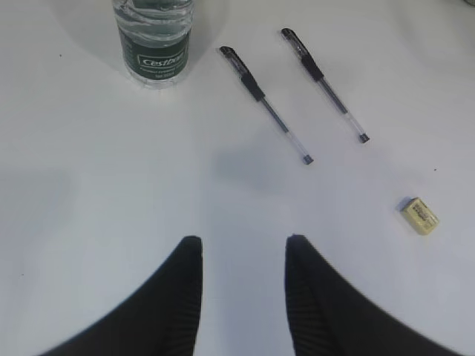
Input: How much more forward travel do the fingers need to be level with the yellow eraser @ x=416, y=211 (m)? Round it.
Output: 0.23 meters
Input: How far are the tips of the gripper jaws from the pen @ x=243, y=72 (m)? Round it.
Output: 0.29 meters
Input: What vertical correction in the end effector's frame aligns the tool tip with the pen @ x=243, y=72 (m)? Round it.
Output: Up 0.03 meters
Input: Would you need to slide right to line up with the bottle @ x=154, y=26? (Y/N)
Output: N
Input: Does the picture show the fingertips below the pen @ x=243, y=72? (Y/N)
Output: Y
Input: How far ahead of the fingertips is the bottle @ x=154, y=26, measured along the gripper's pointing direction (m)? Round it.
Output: 0.18 meters
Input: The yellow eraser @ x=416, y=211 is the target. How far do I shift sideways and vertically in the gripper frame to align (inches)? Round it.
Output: Right 7 inches; down 4 inches
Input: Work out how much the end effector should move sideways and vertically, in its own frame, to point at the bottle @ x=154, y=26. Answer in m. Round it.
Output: Left 0.06 meters; up 0.07 meters
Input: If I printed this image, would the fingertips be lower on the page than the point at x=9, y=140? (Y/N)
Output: Y
